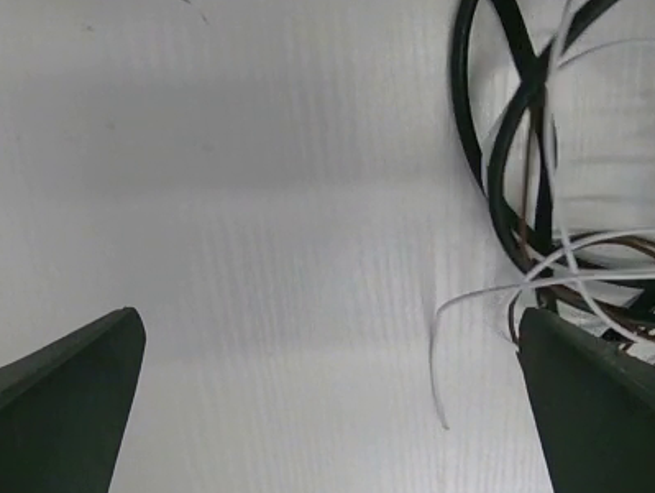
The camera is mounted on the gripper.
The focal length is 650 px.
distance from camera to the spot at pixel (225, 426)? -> About 25.9 cm
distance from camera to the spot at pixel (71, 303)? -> About 24.5 cm
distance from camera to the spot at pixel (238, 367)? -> About 25.1 cm
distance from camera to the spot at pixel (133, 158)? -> About 22.8 cm
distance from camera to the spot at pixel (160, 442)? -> About 26.2 cm
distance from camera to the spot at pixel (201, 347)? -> About 24.9 cm
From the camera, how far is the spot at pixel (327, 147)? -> About 22.5 cm
